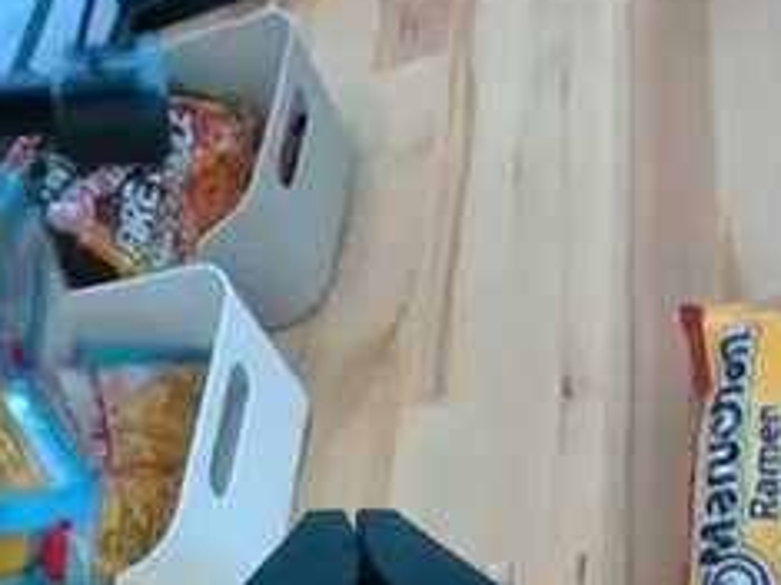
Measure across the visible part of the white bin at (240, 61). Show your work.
True size ≈ 15.4 cm
Edge pixels: (243, 18), (298, 316)
Apparent size = √((298 − 243)² + (316 − 18)²) = 303 px
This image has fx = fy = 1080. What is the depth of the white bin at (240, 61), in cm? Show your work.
Distance from the camera = focal length × true size ÷ apparent size = 1080 × 15.4 ÷ 303 = 54.9 cm
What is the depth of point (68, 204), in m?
0.534
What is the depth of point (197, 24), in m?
0.712
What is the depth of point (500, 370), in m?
0.451
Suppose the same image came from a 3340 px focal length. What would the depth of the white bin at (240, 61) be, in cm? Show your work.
Distance from the camera = focal length × true size ÷ apparent size = 3340 × 15.4 ÷ 303 = 169.8 cm
